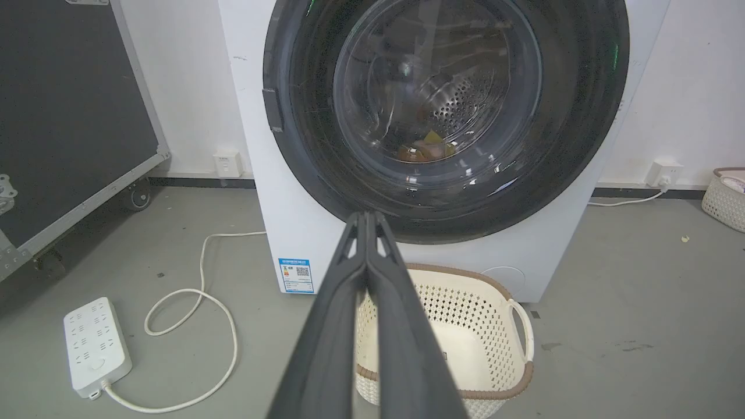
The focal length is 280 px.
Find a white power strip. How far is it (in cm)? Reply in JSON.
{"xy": [96, 348], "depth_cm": 56.7}
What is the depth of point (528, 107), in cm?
43.0
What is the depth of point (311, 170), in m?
0.47
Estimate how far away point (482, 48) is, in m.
0.41
